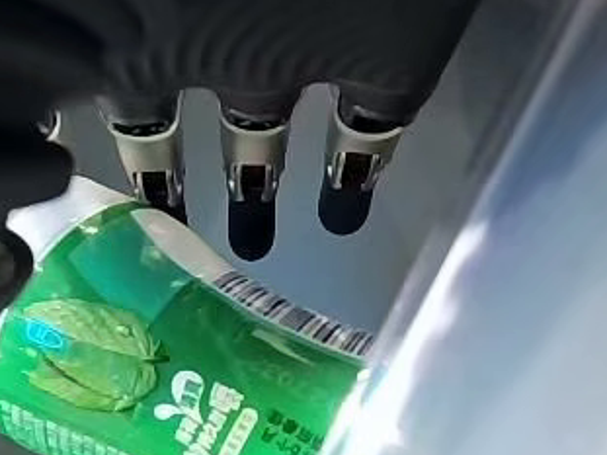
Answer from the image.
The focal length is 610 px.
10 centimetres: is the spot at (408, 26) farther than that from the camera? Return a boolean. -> False
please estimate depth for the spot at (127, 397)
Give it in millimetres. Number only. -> 105
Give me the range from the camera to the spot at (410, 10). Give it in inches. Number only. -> 2.9
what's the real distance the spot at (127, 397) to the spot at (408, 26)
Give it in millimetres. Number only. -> 74
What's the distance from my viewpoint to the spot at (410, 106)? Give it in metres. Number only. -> 0.100
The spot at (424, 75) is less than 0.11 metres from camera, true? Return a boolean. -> True
